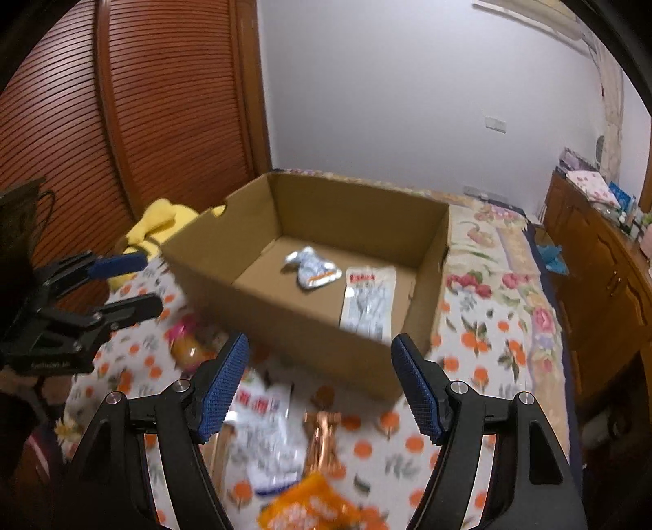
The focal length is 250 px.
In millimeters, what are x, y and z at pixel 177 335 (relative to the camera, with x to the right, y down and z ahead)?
(-179, 83, 274)

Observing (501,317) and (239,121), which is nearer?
(501,317)

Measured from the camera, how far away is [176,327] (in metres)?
0.284

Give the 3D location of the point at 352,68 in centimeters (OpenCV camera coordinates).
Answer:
(25.2, -154.9, 146.0)

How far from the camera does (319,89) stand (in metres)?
1.671

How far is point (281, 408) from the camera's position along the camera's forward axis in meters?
0.231

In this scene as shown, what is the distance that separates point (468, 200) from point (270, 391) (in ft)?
4.478

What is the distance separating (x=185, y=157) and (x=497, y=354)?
114.9 cm

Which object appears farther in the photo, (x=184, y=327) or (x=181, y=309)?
(x=181, y=309)

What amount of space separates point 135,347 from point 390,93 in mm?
2054

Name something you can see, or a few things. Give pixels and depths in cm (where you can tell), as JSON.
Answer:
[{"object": "red label", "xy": [369, 300], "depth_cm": 32.9}, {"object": "floral quilt", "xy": [489, 253], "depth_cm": 82.9}, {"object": "crumpled silver packet", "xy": [312, 269], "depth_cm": 37.6}, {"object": "orange bag", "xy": [310, 510]}, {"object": "white-and-red pack", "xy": [261, 408], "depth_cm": 22.4}, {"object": "open cardboard box", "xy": [285, 310], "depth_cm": 18.9}]

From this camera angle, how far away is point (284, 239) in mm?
464

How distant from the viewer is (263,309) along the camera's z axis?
0.678 ft

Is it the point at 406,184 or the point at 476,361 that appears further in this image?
the point at 406,184

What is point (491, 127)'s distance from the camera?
131.9cm

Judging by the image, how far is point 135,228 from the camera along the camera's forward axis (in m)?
0.596

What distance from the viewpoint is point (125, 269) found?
0.570 ft

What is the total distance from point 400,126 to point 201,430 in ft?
6.829
